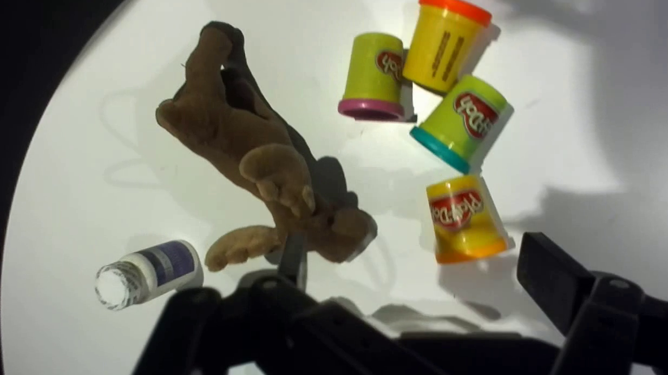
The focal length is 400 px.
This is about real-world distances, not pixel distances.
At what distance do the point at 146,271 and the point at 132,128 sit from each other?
0.162 meters

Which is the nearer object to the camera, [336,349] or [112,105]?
[336,349]

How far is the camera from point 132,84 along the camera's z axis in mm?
417

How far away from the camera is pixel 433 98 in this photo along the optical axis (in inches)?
12.12

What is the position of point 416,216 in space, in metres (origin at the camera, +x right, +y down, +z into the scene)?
(0.067, 0.024, 0.323)

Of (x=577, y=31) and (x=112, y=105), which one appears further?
(x=112, y=105)

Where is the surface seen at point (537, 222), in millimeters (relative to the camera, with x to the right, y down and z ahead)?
(150, 26, 292)

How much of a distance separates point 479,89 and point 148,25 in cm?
32.9

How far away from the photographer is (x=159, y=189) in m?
0.418

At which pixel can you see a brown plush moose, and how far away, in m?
(218, 129), 0.293 m

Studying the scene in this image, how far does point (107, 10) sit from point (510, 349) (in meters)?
0.481

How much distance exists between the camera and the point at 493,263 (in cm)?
30.5

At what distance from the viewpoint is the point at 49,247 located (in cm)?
49.4

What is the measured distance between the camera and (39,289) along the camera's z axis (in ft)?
1.674

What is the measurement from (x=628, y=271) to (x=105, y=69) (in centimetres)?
51.0

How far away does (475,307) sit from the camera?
31.4 centimetres

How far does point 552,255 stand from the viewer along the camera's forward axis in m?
0.134

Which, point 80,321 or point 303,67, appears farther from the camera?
point 80,321
